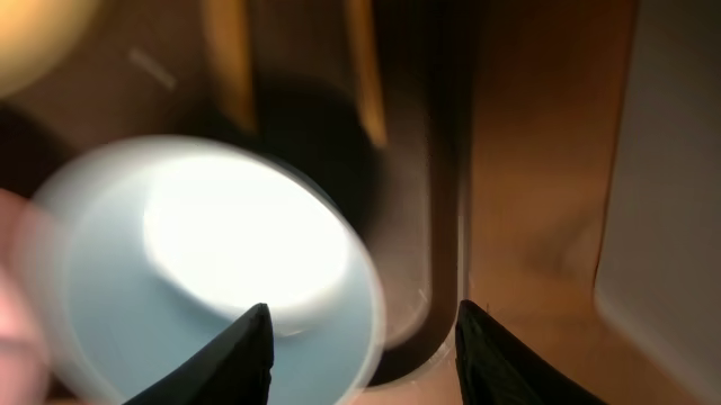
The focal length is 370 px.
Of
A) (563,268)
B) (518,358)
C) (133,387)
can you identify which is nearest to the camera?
(518,358)

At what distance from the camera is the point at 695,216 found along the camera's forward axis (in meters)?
0.16

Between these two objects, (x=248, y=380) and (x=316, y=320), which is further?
(x=316, y=320)

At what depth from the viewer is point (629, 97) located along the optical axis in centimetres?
15.1

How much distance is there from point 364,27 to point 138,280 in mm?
141

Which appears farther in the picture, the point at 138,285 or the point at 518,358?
the point at 138,285

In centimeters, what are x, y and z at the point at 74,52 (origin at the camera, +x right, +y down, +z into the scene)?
(-11.9, -6.3, 15.2)

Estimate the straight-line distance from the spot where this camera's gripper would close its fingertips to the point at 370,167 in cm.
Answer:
8.4

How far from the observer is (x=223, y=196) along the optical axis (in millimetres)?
159

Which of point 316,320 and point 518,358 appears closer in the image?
point 518,358

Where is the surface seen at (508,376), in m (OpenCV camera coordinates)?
(0.026, 0.030, 0.063)

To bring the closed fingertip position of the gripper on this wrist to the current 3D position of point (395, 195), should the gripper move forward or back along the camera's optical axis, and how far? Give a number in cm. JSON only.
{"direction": "forward", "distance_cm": 7.0}

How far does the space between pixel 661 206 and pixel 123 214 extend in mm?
225

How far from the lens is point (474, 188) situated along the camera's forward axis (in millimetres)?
165

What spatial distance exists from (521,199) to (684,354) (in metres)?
0.12

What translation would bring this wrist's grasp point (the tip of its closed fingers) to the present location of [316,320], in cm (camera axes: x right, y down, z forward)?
(-2.0, 2.4, 8.6)

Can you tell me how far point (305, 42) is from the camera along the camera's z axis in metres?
0.15

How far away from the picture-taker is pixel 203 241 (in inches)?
6.66

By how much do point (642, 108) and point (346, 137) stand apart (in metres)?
0.12

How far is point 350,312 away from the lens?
167 mm

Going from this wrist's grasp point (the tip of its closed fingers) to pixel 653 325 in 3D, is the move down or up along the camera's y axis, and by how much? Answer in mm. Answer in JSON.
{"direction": "down", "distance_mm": 27}

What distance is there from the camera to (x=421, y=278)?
176 mm

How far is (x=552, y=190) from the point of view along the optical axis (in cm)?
16.5

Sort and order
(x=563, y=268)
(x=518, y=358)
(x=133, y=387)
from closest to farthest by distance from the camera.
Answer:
1. (x=518, y=358)
2. (x=133, y=387)
3. (x=563, y=268)

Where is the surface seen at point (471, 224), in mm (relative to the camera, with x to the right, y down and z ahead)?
(53, 11, 170)

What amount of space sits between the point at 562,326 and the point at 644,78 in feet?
0.40

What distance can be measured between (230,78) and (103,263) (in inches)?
3.48
